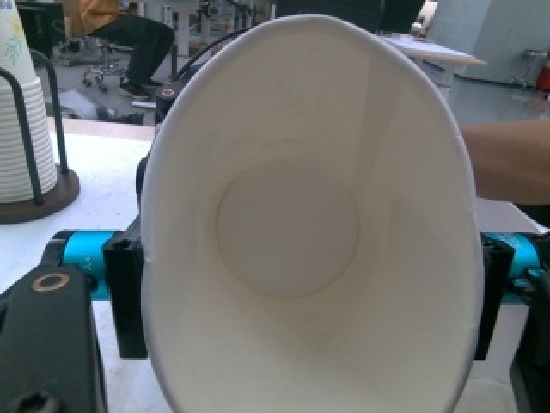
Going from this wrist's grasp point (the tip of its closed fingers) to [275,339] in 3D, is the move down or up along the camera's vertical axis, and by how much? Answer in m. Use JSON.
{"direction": "down", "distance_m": 0.026}

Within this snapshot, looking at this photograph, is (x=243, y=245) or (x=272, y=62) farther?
(x=243, y=245)

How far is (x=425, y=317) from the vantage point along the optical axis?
8.0 cm

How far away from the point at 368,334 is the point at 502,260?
33 mm

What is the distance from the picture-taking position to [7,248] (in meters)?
0.282

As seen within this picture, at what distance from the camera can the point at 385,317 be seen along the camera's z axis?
0.088 m

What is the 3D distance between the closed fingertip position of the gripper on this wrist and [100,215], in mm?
281

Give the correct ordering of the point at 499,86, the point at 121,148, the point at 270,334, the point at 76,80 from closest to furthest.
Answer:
the point at 270,334 → the point at 121,148 → the point at 76,80 → the point at 499,86

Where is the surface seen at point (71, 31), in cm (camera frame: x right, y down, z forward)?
(-179.7, -154.0, 317.8)

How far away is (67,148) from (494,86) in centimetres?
567.5

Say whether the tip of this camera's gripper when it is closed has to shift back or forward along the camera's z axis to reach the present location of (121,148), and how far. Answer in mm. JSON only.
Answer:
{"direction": "forward", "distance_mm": 366}

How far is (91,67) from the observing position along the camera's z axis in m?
3.094

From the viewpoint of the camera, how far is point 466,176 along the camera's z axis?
0.236ft

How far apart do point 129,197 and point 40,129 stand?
0.334ft

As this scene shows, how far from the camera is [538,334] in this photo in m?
0.069

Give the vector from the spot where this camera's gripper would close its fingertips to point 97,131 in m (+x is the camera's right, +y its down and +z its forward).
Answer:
(-0.265, -0.117, 0.418)

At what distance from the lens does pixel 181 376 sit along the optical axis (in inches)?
2.79

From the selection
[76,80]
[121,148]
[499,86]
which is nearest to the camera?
[121,148]

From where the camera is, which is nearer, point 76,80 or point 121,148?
point 121,148

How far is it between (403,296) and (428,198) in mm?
23

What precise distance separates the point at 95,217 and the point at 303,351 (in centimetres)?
30.0

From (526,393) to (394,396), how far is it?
0.077ft

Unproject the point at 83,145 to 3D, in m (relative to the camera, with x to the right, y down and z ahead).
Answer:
(-0.248, -0.079, 0.469)

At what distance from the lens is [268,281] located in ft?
0.358

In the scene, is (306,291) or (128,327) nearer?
(128,327)

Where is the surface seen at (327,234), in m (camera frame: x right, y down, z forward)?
(0.014, 0.008, 0.103)

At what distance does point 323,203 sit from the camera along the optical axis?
10.1cm
